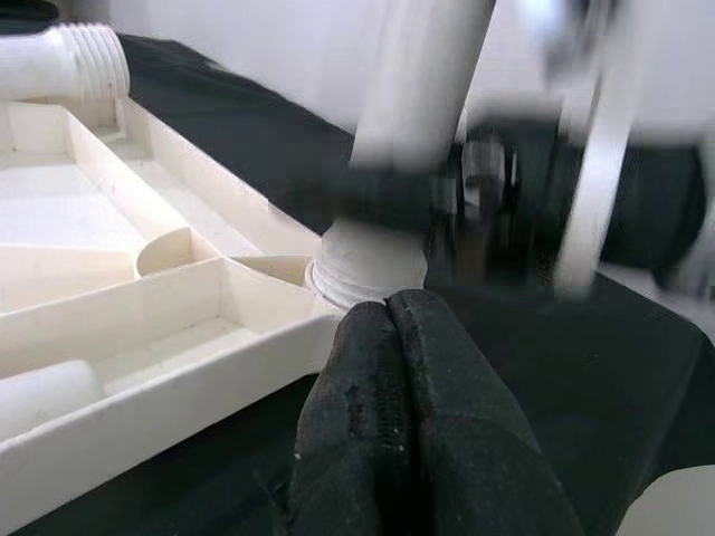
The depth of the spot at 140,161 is 13in.
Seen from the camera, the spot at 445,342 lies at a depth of 3in.
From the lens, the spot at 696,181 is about 5in away.
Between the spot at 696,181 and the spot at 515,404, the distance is 4in.
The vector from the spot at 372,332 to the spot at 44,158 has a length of 13in.
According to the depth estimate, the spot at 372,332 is 3in from the camera.
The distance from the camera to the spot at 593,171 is 5in.
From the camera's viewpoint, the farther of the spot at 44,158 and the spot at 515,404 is the spot at 44,158.
